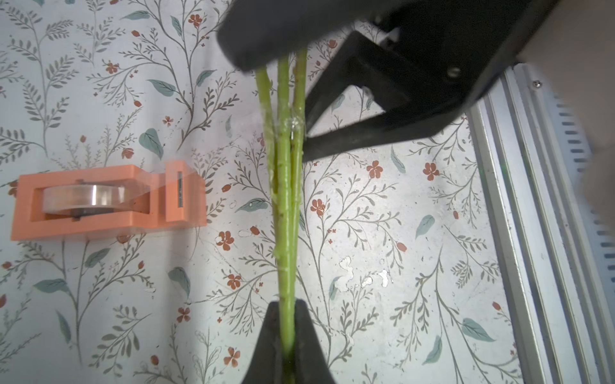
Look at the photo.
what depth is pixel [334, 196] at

22 centimetres

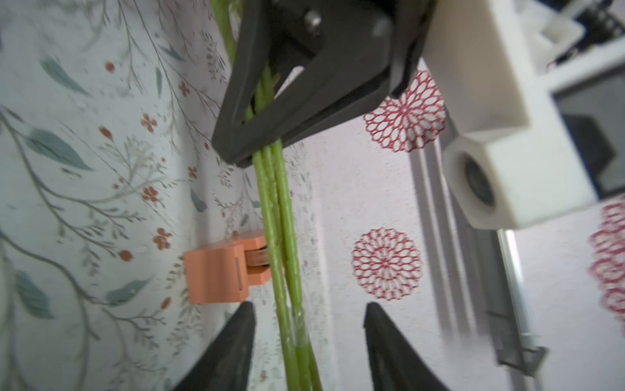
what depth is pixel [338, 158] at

62 centimetres

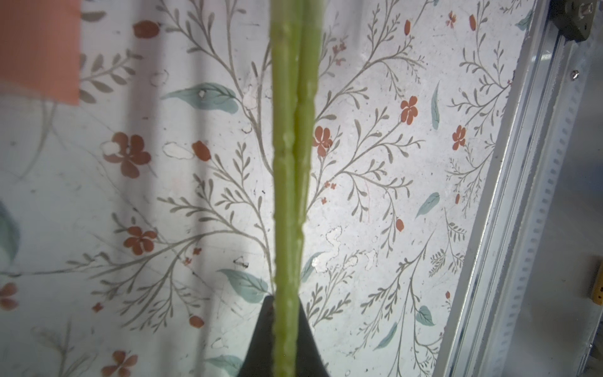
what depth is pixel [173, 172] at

9 centimetres

